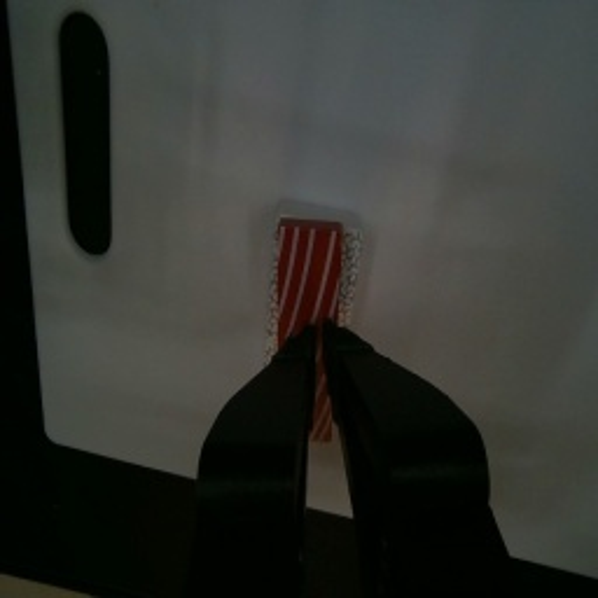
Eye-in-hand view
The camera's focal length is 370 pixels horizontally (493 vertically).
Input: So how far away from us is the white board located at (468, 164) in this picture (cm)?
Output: 16.4 cm
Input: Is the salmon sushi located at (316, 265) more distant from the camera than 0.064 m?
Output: yes
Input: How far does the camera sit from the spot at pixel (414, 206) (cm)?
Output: 17.2 cm
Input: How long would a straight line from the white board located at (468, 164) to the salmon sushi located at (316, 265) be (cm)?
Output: 7.9 cm
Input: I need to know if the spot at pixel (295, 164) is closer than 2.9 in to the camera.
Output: no
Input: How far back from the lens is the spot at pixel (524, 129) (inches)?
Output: 6.2 in
